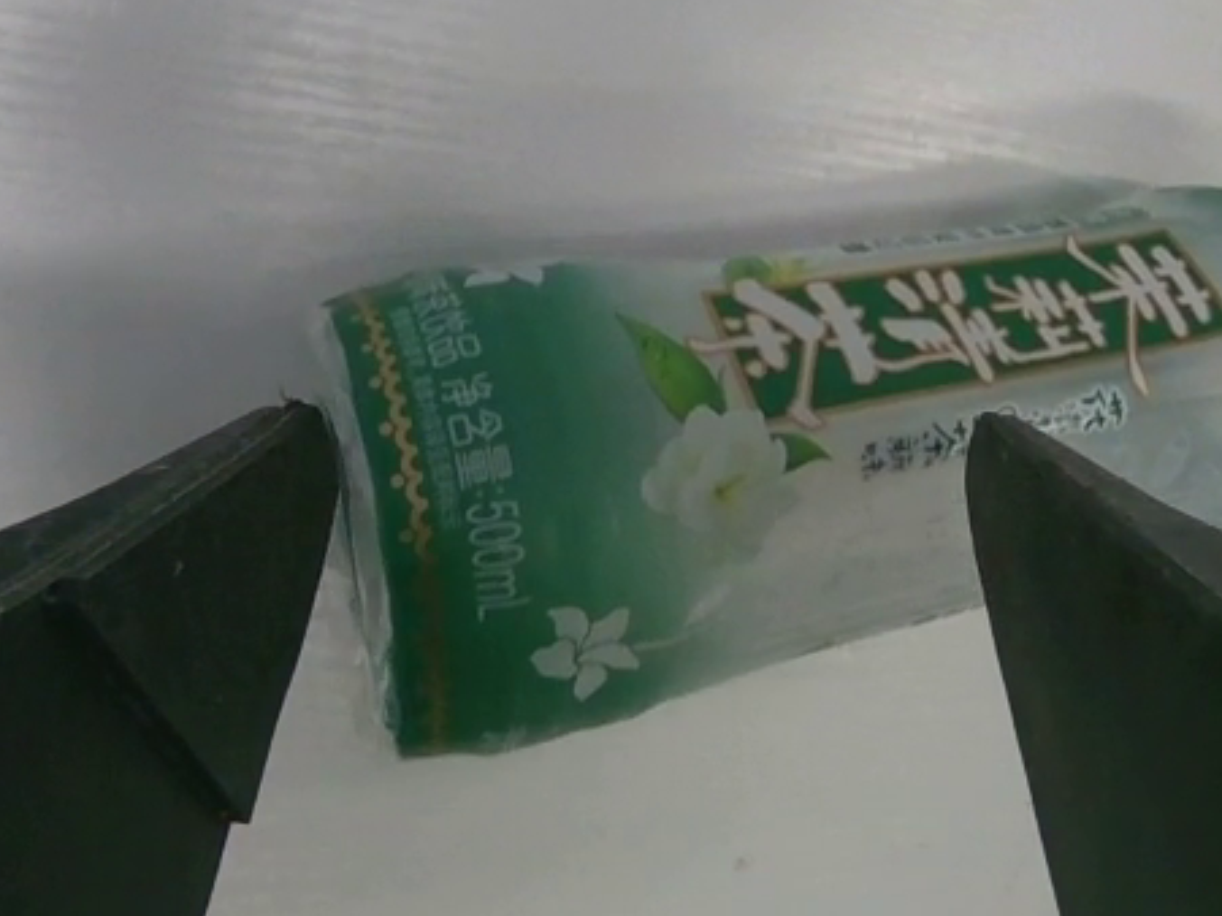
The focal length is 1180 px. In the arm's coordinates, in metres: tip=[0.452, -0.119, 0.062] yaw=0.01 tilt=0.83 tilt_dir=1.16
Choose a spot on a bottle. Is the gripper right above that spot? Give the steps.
Bottle: at (654, 437)
Where the gripper would land: (645, 431)
Offset right in the picture ≈ -0.002 m
Offset up in the picture ≈ 0.001 m
Picture right, in the arm's axes = (cos(yaw), sin(yaw)) = (cos(0.01), sin(0.01)) = (1.000, 0.010)
Picture up, in the arm's axes = (-sin(yaw), cos(yaw)) = (-0.010, 1.000)
Move = offset right × picture right + offset up × picture up = -0.002 × (1.000, 0.010) + 0.001 × (-0.010, 1.000) = (-0.002, 0.001) m
Goal = tip + move = (0.452, -0.119) + (-0.002, 0.001) = (0.450, -0.118) m
Distance to move = √((-0.002)² + 0.001²) = 0.002 m
Lined up (within 0.02 m)? 0.002 < 0.02, so yes
